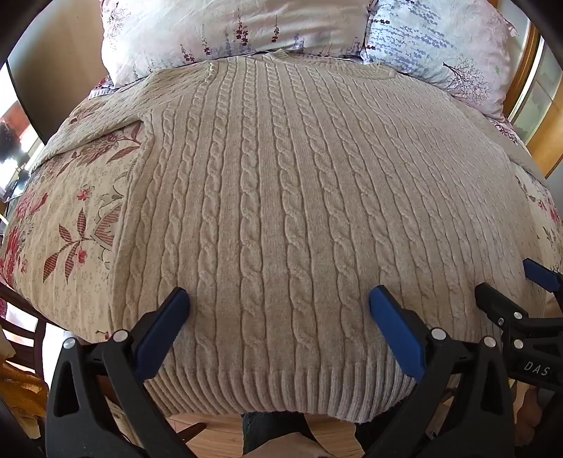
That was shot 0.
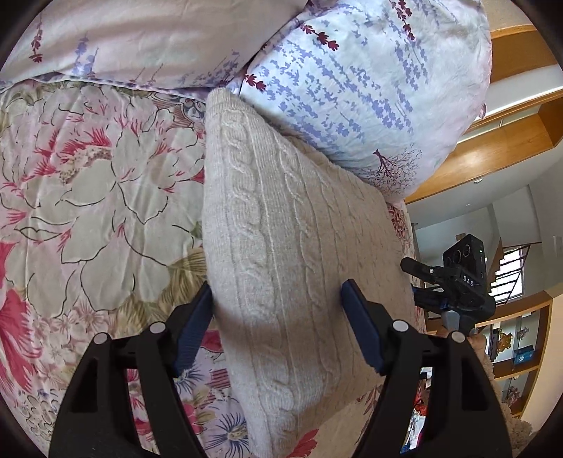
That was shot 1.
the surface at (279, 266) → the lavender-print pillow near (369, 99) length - 167 millimeters
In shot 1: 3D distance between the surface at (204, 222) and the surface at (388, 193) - 293 millimeters
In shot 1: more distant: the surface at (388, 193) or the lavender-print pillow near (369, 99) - The surface at (388, 193)
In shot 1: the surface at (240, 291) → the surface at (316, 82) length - 157 millimeters
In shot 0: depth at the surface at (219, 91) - 210 millimeters
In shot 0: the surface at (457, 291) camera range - 103 millimeters
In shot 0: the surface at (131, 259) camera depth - 113 millimeters
